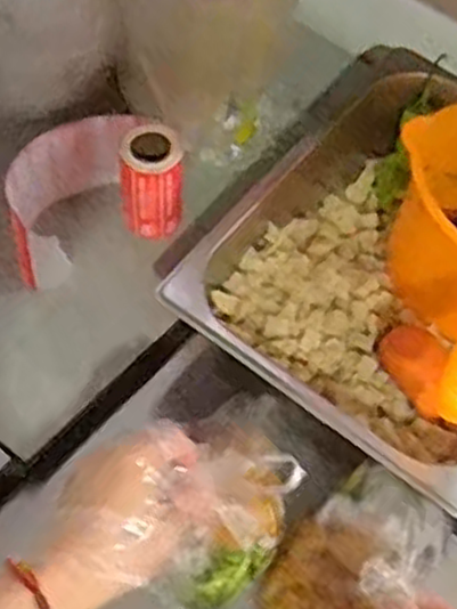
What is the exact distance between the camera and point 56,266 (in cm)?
66.7

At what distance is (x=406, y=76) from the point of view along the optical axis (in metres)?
0.74

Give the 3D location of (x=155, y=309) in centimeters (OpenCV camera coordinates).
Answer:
(-5.6, 0.5, 65.5)

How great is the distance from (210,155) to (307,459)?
279 millimetres

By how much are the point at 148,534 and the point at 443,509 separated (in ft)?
0.69

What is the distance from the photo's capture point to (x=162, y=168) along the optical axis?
64.9cm

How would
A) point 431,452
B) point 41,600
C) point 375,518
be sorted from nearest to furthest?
point 41,600, point 375,518, point 431,452

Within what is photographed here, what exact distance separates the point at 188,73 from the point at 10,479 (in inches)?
13.26

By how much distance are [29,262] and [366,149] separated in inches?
12.47

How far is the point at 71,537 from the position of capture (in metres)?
0.43

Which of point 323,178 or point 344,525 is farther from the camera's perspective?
point 323,178

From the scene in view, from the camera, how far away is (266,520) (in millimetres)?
542

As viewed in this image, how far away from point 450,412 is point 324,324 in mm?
181

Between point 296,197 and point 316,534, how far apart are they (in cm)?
33.1

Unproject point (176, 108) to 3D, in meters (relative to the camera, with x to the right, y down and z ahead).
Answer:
(-0.042, -0.154, 0.696)

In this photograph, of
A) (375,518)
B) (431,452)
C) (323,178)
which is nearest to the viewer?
(375,518)

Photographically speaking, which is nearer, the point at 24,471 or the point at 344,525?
the point at 344,525

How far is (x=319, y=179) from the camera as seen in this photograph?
2.526 ft

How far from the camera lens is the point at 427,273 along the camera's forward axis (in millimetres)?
643

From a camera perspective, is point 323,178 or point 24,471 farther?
point 323,178

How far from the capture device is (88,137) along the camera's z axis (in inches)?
27.19

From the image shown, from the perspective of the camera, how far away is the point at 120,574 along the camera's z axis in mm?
422

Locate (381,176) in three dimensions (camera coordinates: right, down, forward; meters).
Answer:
(0.134, -0.111, 0.766)
